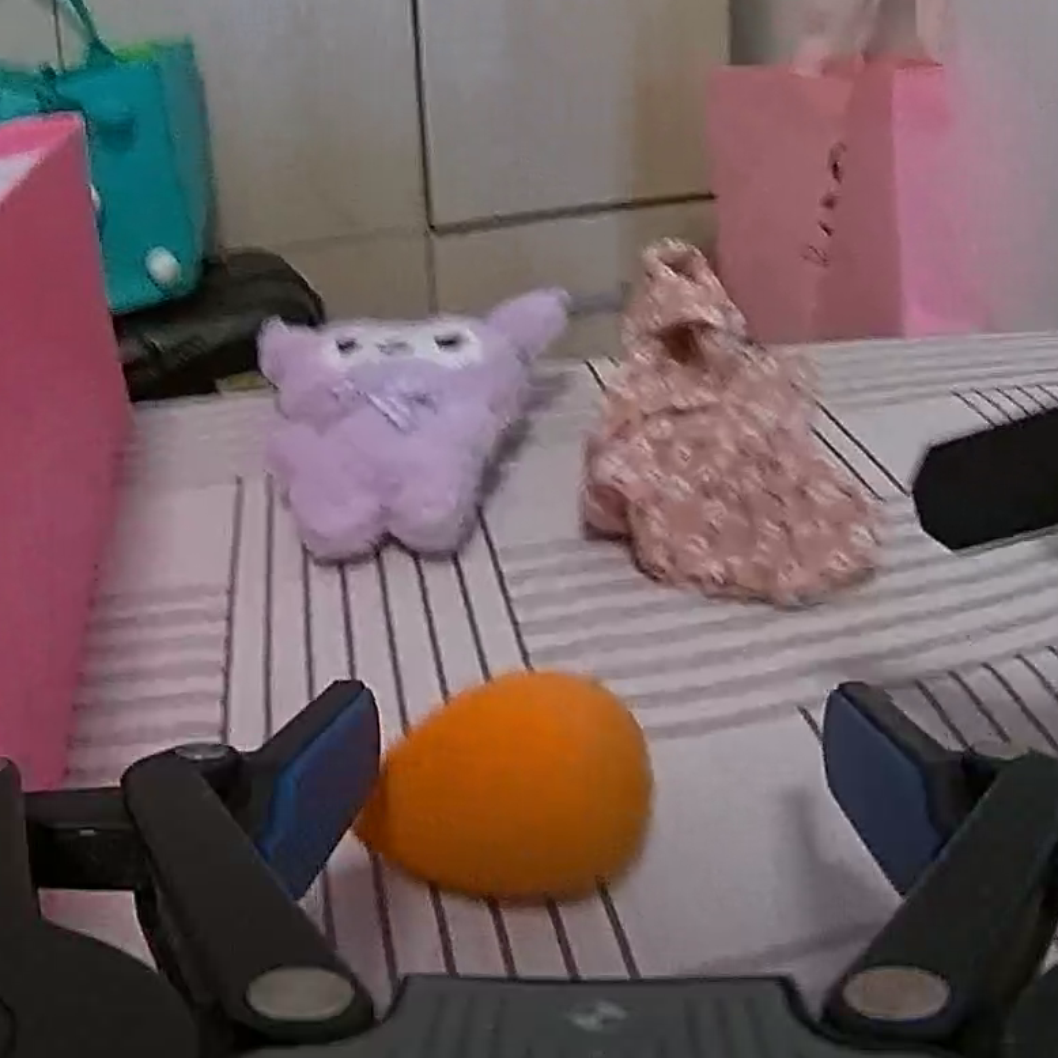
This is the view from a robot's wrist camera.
(1) With two side-by-side cameras at this spot, which would have the bigger pixel offset between views: the purple plush or the orange soft egg near (507, 783)? Answer in JSON.
Solution: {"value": "the orange soft egg"}
(2) In OpenGL-style texture coordinates with v = 0 at the bottom of the image, which has the greater v, the purple plush or the orange soft egg near (507, 783)? Answer in JSON.
Solution: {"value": "the purple plush"}
(3) To make 'the orange soft egg near (507, 783) is ___ the camera than the purple plush' true, which would you put in the blank, farther from or closer to? Answer in JSON.
Solution: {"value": "closer to"}
